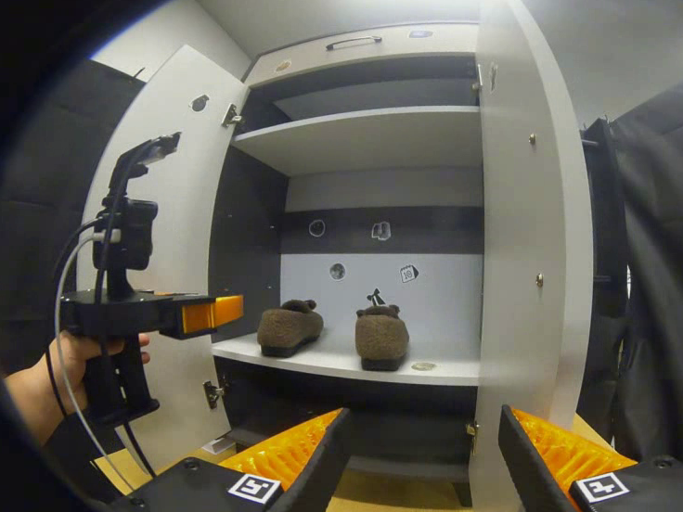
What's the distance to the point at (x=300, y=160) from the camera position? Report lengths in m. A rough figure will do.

0.68

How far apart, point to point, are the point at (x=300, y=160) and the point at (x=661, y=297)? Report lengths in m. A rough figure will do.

1.23

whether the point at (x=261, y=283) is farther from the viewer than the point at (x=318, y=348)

Yes.

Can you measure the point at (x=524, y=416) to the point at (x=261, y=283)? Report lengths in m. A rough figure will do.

0.66

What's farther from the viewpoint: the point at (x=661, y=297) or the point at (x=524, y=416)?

point at (x=661, y=297)

